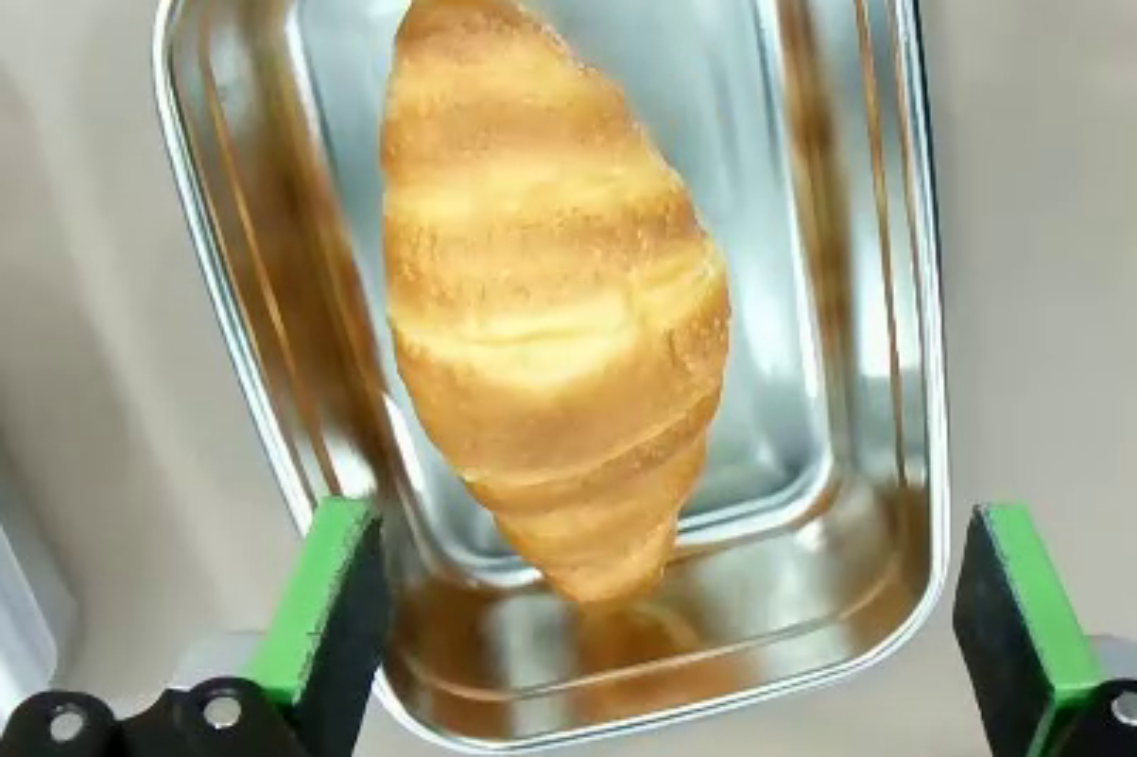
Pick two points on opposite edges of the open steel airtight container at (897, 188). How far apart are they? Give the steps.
Actual span ≈ 12.8 cm
Edges: (225, 337), (936, 218)
Apparent span = √((936 − 225)² + (337 − 218)²) = 721 px
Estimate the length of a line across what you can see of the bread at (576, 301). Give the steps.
Actual span ≈ 6.8 cm
Edges: (387, 301), (730, 301)
Apparent span = 730 − 387 = 343 px
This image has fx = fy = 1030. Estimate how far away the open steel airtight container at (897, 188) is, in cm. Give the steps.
Distance = focal length × actual span ÷ apparent span = 1030 × 12.8 ÷ 721 = 18.3 cm
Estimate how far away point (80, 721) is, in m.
0.082
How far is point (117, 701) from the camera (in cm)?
25.4
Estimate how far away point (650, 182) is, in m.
0.197
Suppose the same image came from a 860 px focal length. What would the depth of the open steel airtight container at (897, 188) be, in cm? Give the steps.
Distance = focal length × actual span ÷ apparent span = 860 × 12.8 ÷ 721 = 15.3 cm
